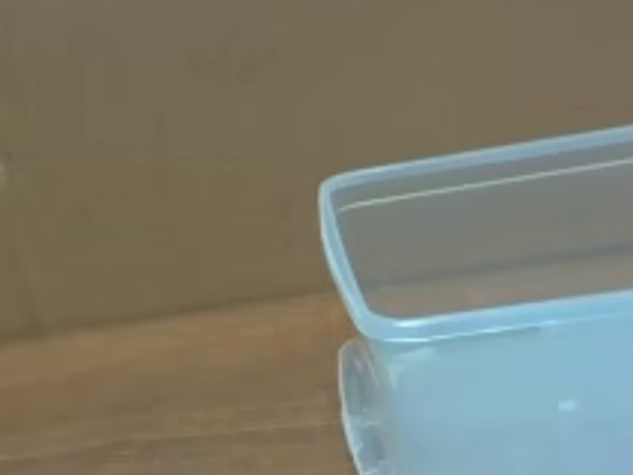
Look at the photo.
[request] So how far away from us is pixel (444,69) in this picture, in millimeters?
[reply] About 595 millimeters.
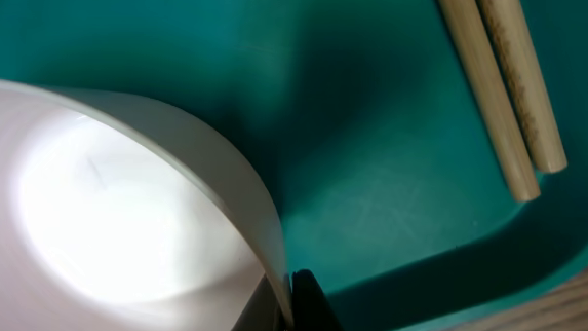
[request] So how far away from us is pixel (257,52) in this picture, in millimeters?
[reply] About 93 millimeters.
